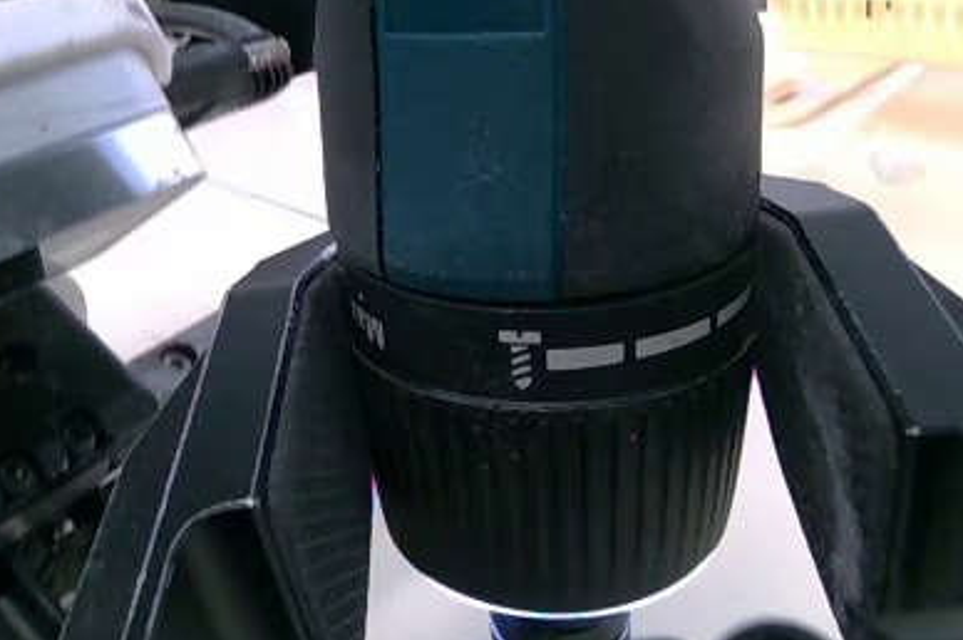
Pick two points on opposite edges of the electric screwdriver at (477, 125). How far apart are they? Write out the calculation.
True size ≈ 3.5 cm
Edges: (324, 127), (758, 122)
Size in the image = √((758 − 324)² + (127 − 122)²) = 434 px
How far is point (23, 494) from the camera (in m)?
0.109
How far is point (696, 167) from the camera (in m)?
0.073
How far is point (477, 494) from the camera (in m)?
0.082
